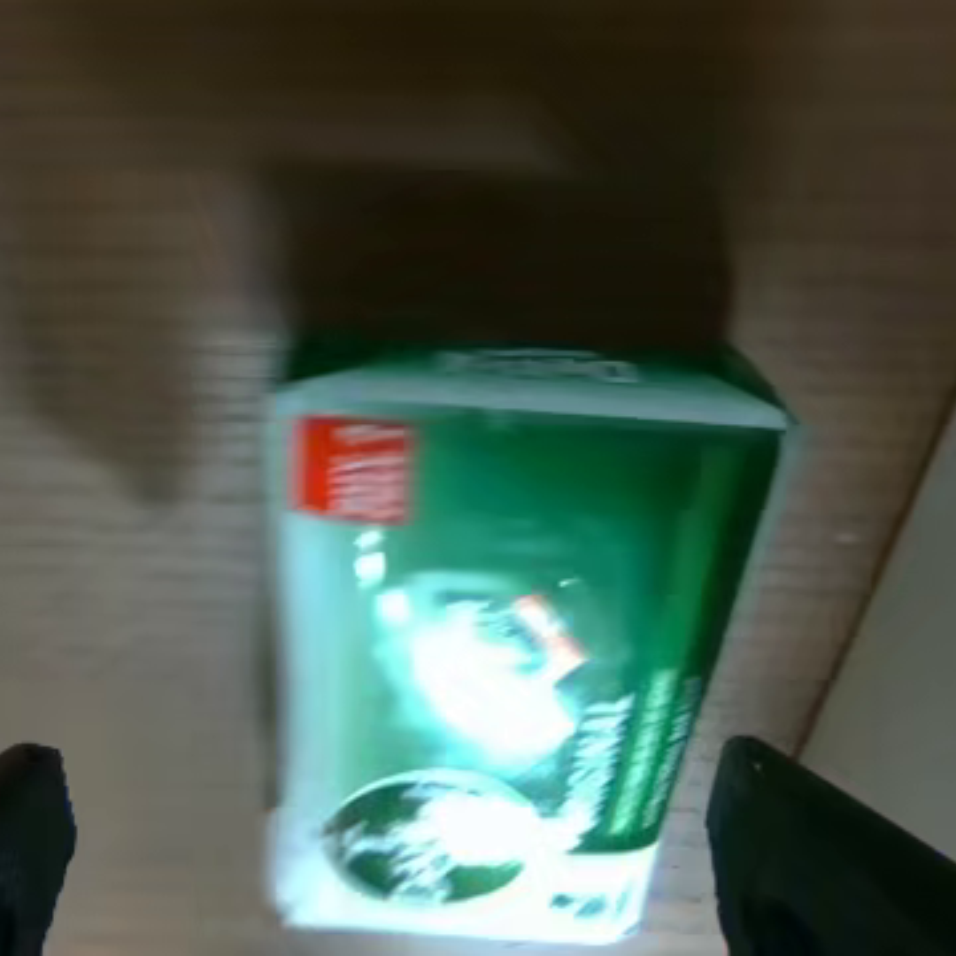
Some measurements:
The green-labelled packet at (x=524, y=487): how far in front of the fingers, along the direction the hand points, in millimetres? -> 7 millimetres
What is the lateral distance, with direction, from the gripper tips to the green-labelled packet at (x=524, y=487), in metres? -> right: 0.017 metres
